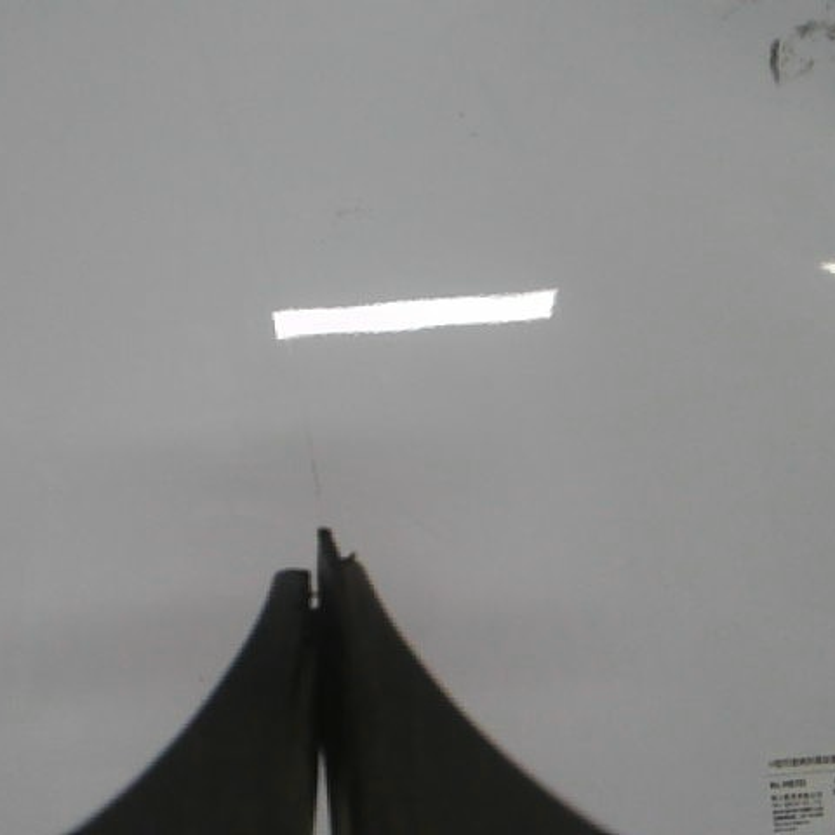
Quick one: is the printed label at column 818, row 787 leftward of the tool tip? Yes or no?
no
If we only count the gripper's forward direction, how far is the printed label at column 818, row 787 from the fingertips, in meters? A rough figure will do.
Around 0.13 m forward.
